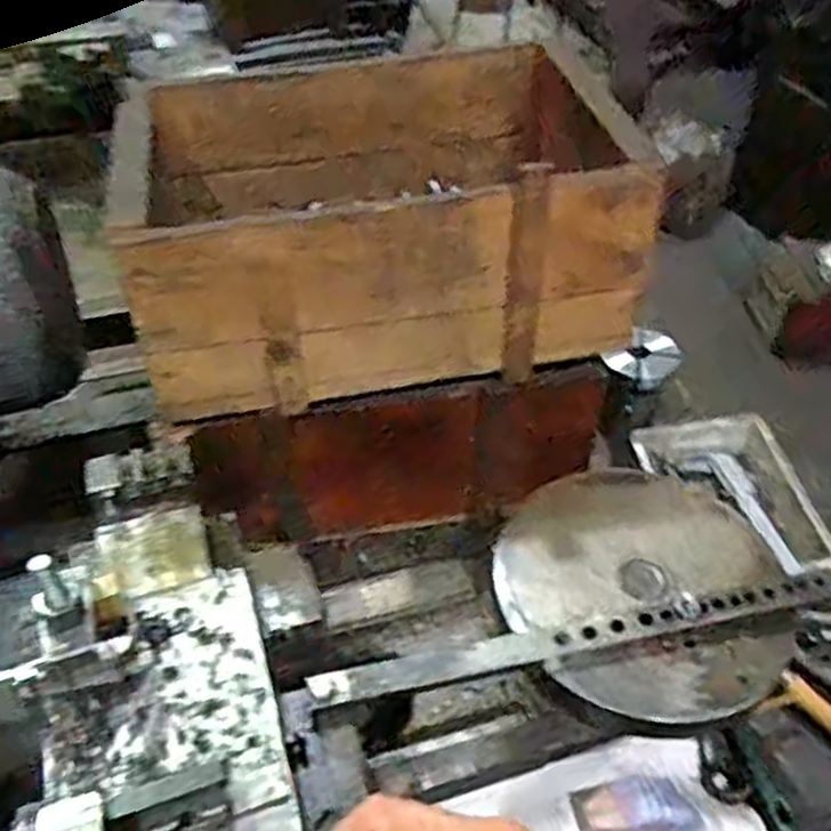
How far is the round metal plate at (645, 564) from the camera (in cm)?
56.0
